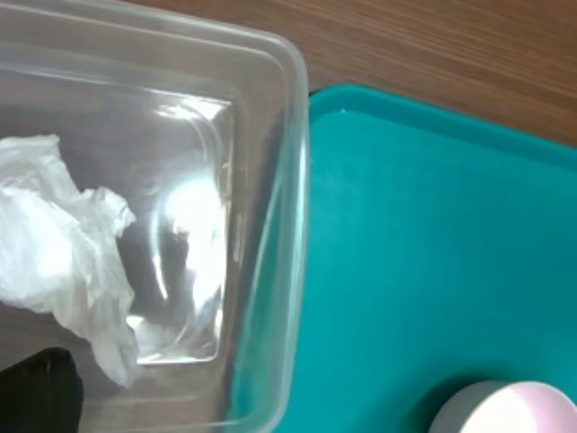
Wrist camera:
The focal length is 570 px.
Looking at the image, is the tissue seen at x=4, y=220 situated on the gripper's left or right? left
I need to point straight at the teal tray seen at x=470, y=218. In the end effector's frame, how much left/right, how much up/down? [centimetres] right: 8.5 centimetres, down: 13.8 centimetres
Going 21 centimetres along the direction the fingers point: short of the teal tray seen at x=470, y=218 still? yes
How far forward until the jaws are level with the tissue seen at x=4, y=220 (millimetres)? about 152 millimetres
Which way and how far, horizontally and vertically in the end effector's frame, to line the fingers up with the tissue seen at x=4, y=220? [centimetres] left: 15.9 centimetres, down: 5.8 centimetres
